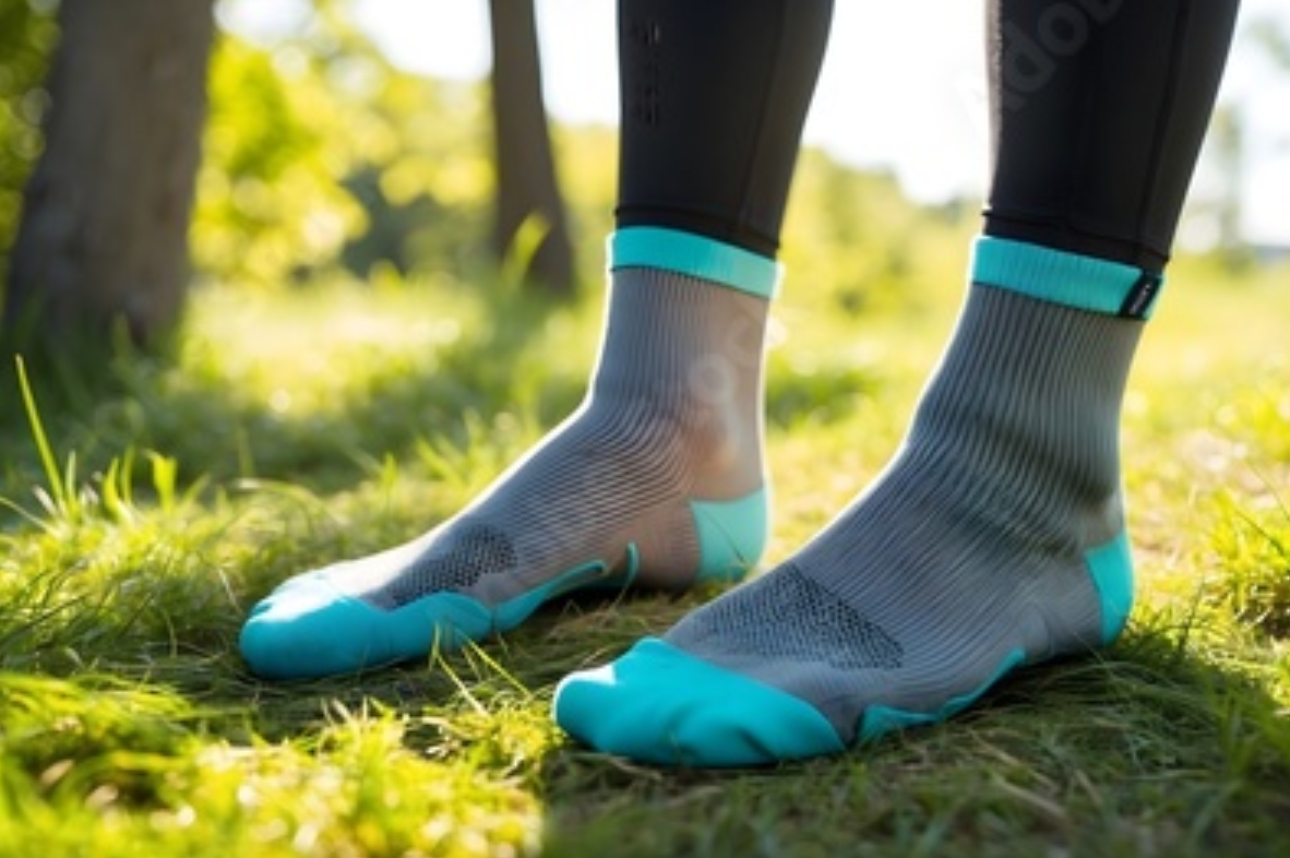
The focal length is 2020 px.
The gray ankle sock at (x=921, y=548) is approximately 0.095 meters in width.
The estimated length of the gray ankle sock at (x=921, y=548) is 0.289 meters.
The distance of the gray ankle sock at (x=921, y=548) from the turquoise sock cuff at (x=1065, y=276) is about 0.126 meters.
